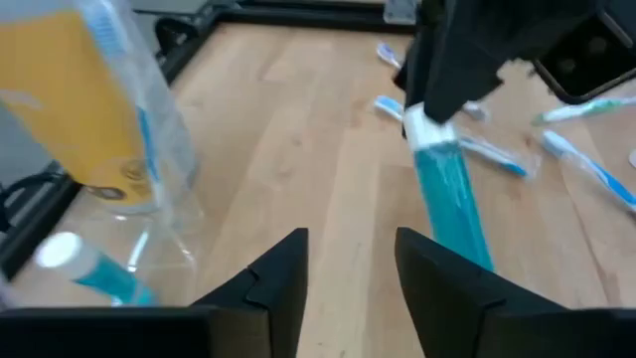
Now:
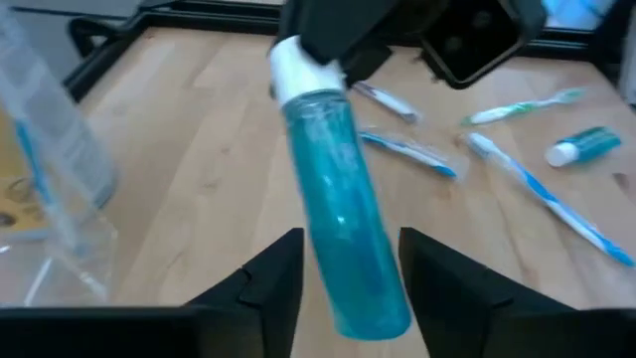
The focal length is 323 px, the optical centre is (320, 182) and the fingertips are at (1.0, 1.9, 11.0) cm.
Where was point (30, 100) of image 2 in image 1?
[148, 91]
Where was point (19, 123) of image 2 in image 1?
[141, 110]
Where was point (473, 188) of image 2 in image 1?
[546, 188]
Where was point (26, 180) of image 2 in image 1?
[139, 160]
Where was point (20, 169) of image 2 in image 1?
[135, 150]
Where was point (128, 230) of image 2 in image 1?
[211, 211]
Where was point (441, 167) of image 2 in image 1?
[511, 165]
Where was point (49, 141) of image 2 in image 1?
[157, 128]
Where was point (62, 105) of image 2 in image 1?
[164, 97]
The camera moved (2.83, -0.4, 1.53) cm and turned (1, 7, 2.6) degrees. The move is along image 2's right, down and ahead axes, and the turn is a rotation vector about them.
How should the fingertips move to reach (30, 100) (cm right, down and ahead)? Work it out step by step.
Match in image 1: (148, 91)
Lens distortion: small
Corrected for the turn = (148, 91) rotated by (-1, -7, -2.6) degrees = (90, 100)
Disparity in x = 90 − 30 = 60 px
Pixels from centre = 90 − 320 = -230 px
Depth = (focal length × move right − pixels from centre × move ahead) ÷ disparity = (323 × 2.83 − (-230) × 1.53) ÷ 60 = (914.09 − (-351.9)) ÷ 60 = 1265.99 ÷ 60 = 21.1 cm
Right of the camera ≈ -19.2 cm
Down from the camera ≈ -5.4 cm
Offset = (right, down, depth) − fingertips = (-19.2, -5.4, 21.1) − (1.0, 1.9, 11.0) = (-20.2, -7.3, 10.1) cm
Would closing now pinch that exact spot? no
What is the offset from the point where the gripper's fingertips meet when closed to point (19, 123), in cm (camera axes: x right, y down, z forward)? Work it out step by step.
Match in image 1: (141, 110)
Lens distortion: small
Corrected for the turn = (141, 110) rotated by (-1, -7, -2.6) degrees = (83, 120)
Disparity in x = 83 − 19 = 64 px
Pixels from centre = 83 − 320 = -237 px
Depth = (focal length × move right − pixels from centre × move ahead) ÷ disparity = (323 × 2.83 − (-237) × 1.53) ÷ 64 = (914.09 − (-362.61)) ÷ 64 = 1276.7 ÷ 64 = 19.9 cm
Right of the camera ≈ -18.8 cm
Down from the camera ≈ -3.7 cm
Offset = (right, down, depth) − fingertips = (-18.8, -3.7, 19.9) − (1.0, 1.9, 11.0) = (-19.8, -5.6, 8.9) cm
Would closing now pinch that exact spot? no
